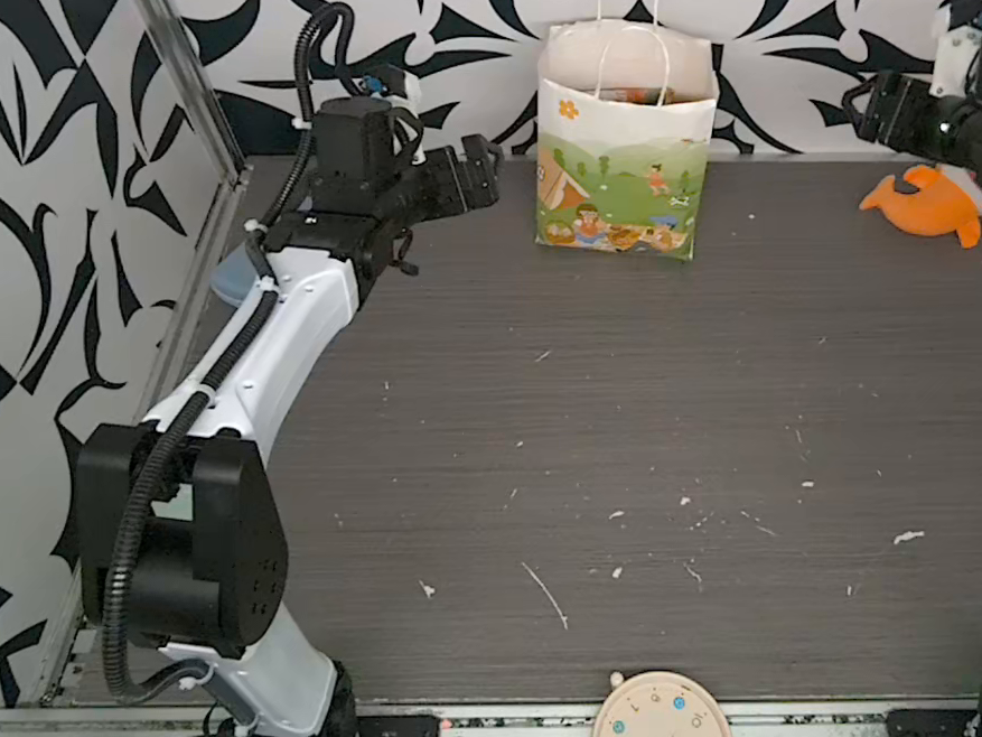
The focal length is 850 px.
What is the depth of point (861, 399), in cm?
100.4
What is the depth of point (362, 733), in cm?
76.5
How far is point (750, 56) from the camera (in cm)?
115.3
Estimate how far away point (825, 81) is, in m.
1.184
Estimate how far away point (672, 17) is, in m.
1.097
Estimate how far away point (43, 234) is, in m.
0.873
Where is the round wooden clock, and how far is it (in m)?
(660, 728), 0.750 m
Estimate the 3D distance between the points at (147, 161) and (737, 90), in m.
0.783
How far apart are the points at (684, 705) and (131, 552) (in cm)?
53.8
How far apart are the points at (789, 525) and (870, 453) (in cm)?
13.5
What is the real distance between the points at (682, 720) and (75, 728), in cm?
56.0
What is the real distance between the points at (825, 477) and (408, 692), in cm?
47.8
